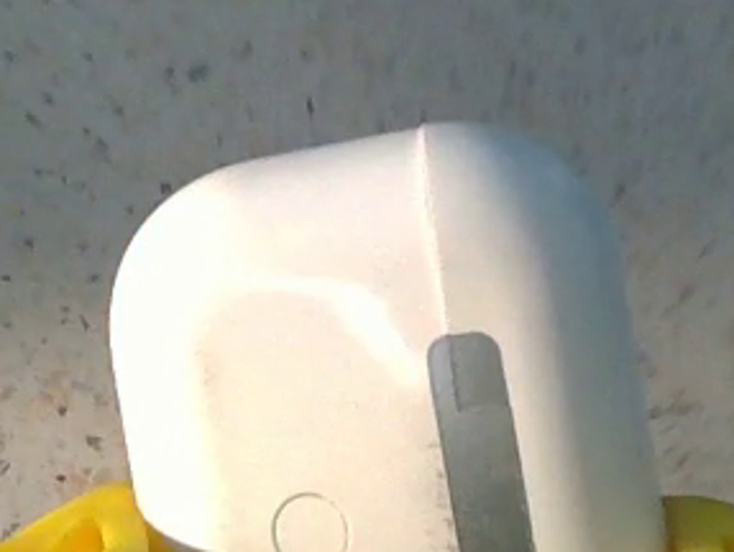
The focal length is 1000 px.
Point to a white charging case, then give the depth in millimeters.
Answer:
(397, 430), 77 millimeters

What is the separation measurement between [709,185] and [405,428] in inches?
6.85

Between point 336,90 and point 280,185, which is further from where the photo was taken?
point 336,90

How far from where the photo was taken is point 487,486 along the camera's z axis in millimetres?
76

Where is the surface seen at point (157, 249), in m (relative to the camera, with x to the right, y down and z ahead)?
(-0.017, -0.002, 0.084)

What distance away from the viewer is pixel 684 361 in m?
0.215

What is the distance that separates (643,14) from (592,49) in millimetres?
18

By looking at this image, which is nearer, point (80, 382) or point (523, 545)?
point (523, 545)

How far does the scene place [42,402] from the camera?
201 mm

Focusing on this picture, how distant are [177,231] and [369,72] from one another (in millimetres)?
156

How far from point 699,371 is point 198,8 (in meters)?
0.141

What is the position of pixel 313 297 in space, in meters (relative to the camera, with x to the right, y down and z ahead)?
(-0.004, 0.002, 0.079)

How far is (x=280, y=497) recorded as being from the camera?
0.257 feet

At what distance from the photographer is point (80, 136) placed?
22.1cm

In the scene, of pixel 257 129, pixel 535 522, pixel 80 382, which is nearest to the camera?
pixel 535 522

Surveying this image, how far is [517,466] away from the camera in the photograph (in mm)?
75

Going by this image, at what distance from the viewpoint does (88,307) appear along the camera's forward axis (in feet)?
0.682

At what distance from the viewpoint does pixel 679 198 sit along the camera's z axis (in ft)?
0.747
